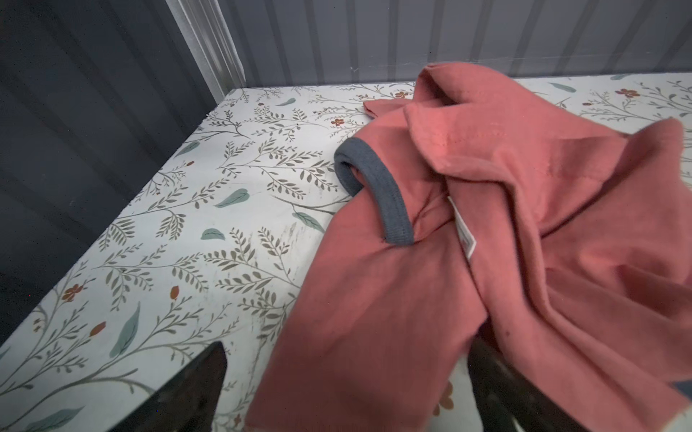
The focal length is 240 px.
| the point at <596, 167> range from camera (centimetres) | 12.7 |
| which nearer the point at <360, 248> vs the point at <239, 136> | point at <360, 248> |
| closer one (the point at <192, 319>, the point at <399, 326>) | point at <399, 326> |
